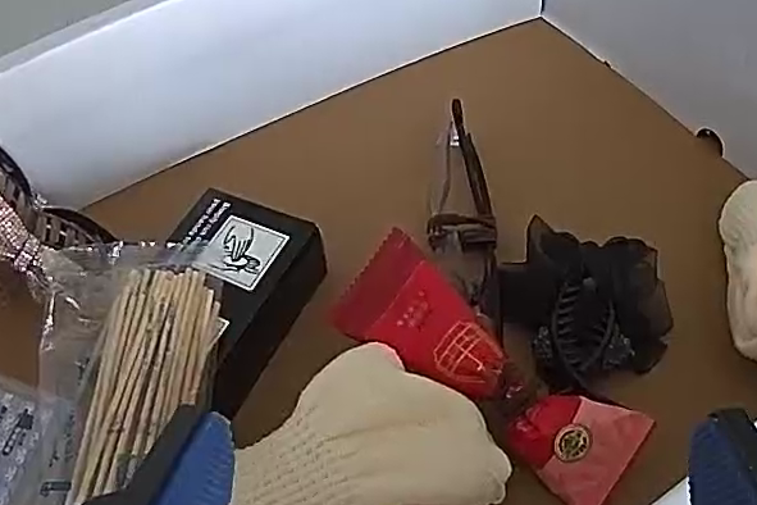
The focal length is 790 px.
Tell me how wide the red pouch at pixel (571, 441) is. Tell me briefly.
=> About 42 mm, judging by the image.
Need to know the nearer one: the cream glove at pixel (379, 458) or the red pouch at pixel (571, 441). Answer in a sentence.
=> The cream glove sits closer.
